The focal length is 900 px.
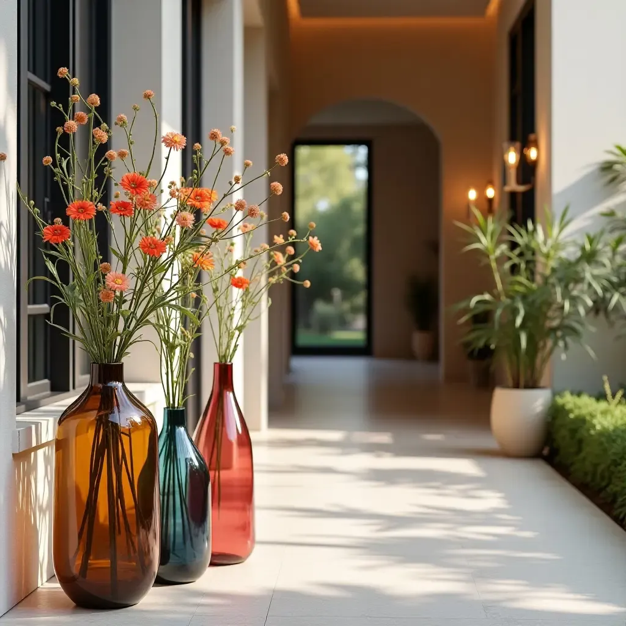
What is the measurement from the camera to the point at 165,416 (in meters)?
2.64

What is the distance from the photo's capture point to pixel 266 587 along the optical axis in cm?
268

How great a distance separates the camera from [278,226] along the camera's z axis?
8.16 m

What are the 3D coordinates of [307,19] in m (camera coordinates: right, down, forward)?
(-0.06, -3.25, 9.98)

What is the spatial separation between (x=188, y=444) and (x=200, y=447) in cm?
23

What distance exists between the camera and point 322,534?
3408 millimetres

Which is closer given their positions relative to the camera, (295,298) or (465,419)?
(465,419)

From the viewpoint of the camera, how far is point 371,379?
1035 centimetres

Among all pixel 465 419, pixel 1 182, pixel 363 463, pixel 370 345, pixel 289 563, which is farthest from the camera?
pixel 370 345

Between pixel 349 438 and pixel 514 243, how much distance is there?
9.36 ft

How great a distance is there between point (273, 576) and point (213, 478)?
357 mm

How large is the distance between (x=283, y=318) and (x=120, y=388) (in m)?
6.04

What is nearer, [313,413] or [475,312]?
[475,312]

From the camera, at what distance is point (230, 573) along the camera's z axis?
281cm

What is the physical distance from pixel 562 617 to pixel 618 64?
168 inches

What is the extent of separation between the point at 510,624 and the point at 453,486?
202 centimetres

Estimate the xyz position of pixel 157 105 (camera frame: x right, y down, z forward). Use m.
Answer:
(-0.59, -0.78, 3.39)

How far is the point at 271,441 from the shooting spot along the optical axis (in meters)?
5.77

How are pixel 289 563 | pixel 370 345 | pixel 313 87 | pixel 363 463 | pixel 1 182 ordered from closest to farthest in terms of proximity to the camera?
pixel 1 182 → pixel 289 563 → pixel 363 463 → pixel 313 87 → pixel 370 345

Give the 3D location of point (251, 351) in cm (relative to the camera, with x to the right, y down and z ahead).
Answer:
(-43, 27, 628)

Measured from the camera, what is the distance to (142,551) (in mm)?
2352

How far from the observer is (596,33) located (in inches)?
225
